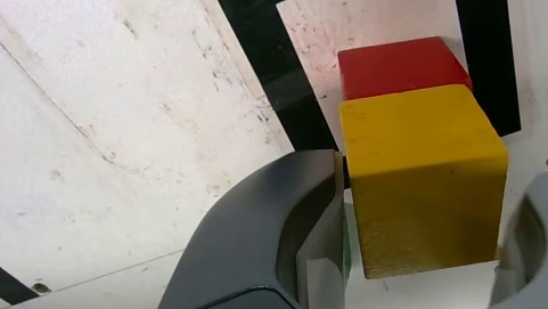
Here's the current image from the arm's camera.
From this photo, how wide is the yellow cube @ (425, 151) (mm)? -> Approx. 36 mm
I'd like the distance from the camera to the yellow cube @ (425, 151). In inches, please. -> Approx. 4.2 in
